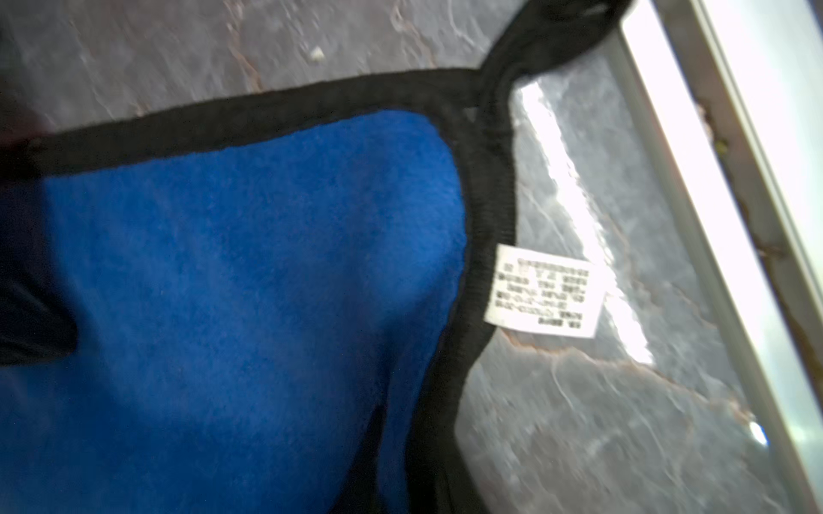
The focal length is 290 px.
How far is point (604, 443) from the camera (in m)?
0.086
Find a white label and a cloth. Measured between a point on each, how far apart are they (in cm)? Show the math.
White label: at (543, 289), depth ≈ 8.7 cm
Cloth: at (244, 267), depth ≈ 10.2 cm
Gap across the image ≈ 9.9 cm
Depth gap = 10.2 − 8.7 = 1.5 cm
Distance = √(gap across the image² + depth gap²) = √(9.9² + 1.5²) = 10.0 cm
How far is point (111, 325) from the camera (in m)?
0.109
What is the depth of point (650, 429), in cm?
8.4
